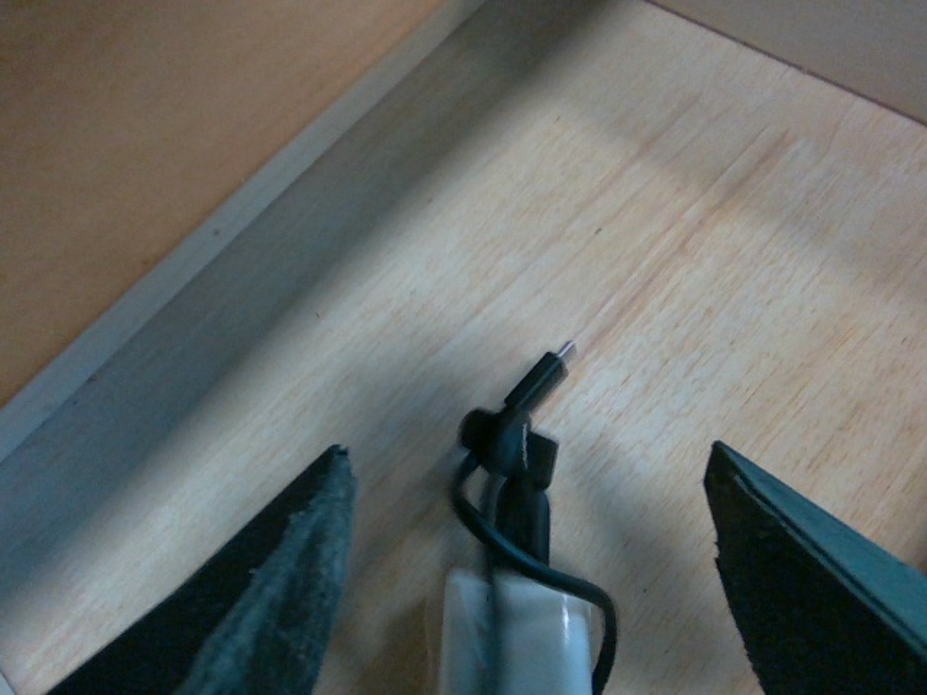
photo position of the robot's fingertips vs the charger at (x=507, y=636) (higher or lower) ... Higher.
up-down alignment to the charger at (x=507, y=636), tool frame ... 51 millimetres down.
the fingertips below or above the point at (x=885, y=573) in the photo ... Above.
